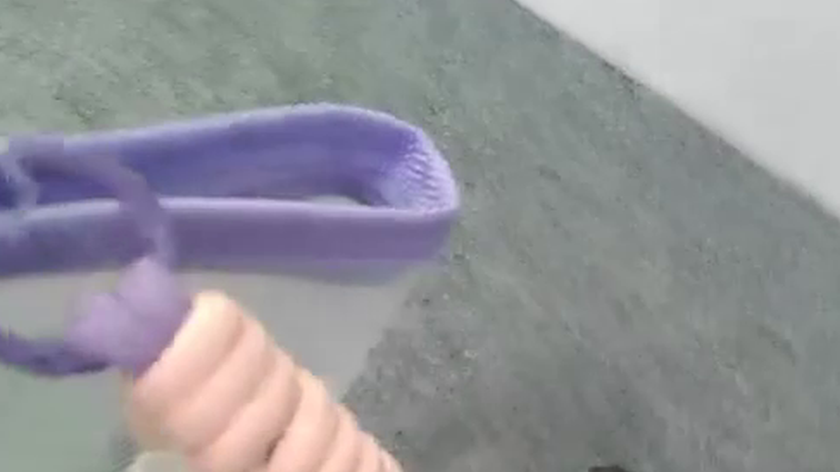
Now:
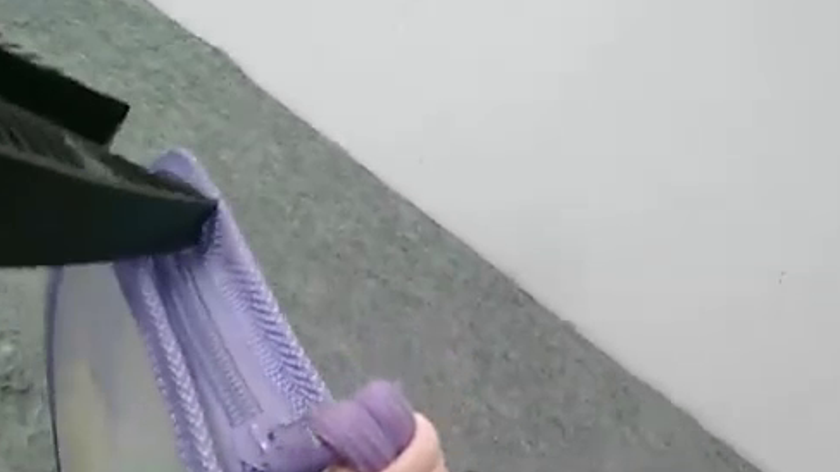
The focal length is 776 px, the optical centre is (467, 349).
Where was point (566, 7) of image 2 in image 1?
out of view
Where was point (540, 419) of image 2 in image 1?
[764, 344]
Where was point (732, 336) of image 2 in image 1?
out of view
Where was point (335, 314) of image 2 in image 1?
[504, 237]
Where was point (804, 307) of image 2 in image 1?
out of view
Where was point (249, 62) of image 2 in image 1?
out of view
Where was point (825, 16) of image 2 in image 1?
out of view
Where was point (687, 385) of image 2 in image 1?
out of view
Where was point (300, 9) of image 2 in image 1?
out of view
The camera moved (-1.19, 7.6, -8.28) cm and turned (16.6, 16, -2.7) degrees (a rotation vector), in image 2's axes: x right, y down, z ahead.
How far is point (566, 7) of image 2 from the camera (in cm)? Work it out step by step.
Match in image 1: out of view, so can't triangulate
Estimated depth ≈ 46.2 cm
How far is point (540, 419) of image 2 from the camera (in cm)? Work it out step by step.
Match in image 1: (764, 344)
Lens distortion: small
Corrected for the turn = (764, 344) rotated by (-16.6, -16, 2.7) degrees = (535, 578)
Shift in y = 578 - 419 = 159 px
Pixels from centre = 578 - 349 = 229 px
Depth = (focal length * move down - pixels from centre * move ahead) / shift = (776 * 7.6 - 229 * (-8.28)) / 159 = (5897.6 - (-1896.12)) / 159 = 7793.72 / 159 = 49.0 cm
